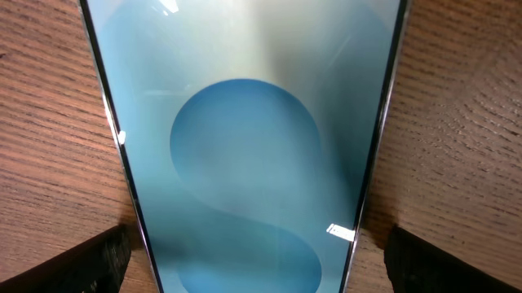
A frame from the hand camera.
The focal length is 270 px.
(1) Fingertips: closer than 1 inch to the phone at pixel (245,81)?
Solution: no
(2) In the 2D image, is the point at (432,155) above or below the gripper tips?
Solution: above
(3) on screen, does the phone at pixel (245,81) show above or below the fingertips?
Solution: above
